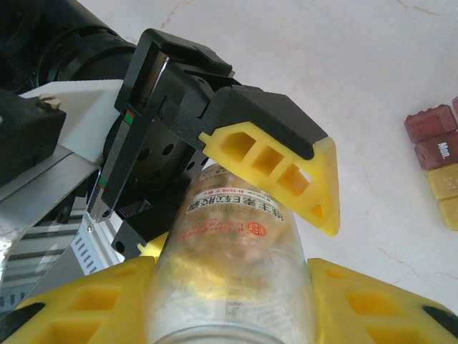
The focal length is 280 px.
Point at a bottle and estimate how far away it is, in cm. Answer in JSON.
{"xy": [231, 281], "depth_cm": 6.5}
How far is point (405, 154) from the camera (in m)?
0.293
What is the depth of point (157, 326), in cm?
6.3
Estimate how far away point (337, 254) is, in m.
0.309
